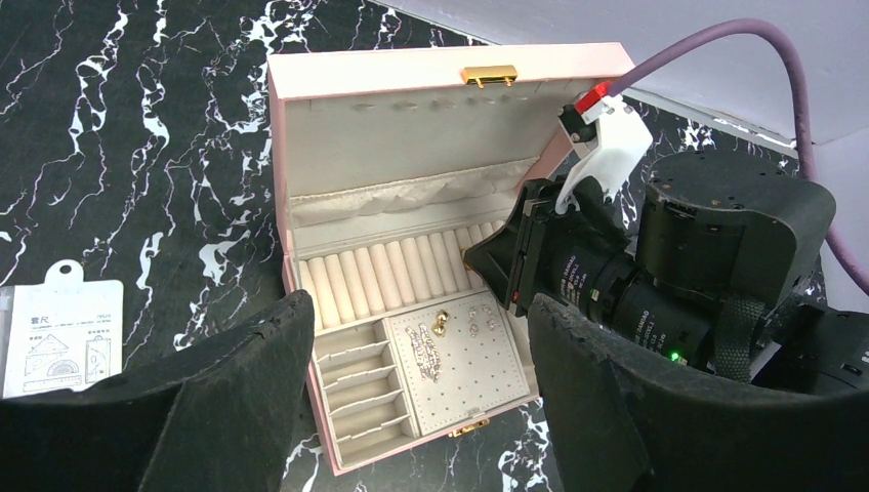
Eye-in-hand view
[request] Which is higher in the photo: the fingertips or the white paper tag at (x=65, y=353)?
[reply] The fingertips
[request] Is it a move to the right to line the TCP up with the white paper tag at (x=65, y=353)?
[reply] No
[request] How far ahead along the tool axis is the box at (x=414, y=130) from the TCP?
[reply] 0.166 meters
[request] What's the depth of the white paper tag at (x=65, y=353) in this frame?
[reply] 0.344 meters
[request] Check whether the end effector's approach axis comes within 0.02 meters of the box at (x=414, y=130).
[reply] No
